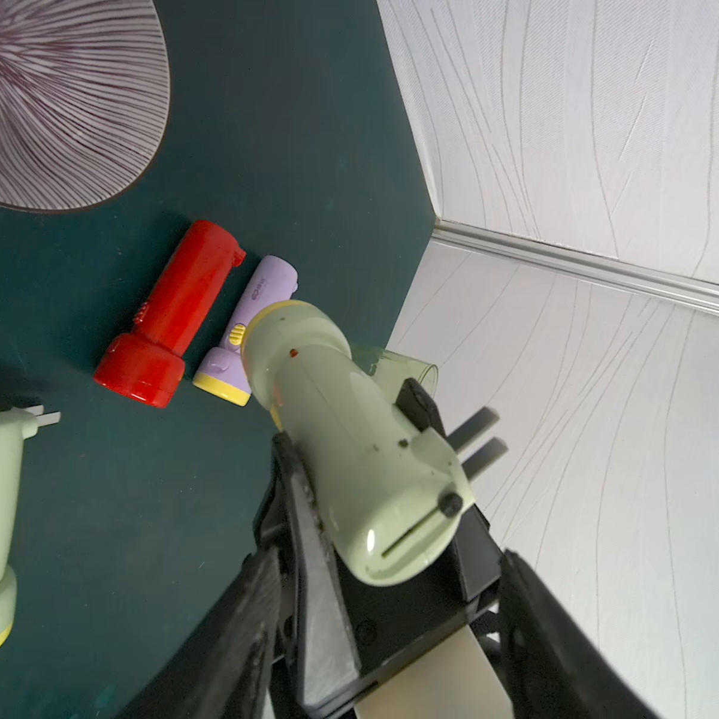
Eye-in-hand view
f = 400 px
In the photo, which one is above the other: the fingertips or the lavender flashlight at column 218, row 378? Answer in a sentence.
In the photo, the lavender flashlight at column 218, row 378 is above the fingertips.

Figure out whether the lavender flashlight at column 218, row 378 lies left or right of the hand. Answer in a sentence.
Pretty sure it's left.

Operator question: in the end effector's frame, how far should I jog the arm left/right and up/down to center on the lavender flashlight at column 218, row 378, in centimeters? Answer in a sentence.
You'd move 13.2 cm left and 7.3 cm down.

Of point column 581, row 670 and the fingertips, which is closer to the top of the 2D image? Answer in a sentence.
The fingertips are nearer the top of the 2D image than point column 581, row 670.

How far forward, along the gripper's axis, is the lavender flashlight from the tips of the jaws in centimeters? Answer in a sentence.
I'd say 20.6 cm.

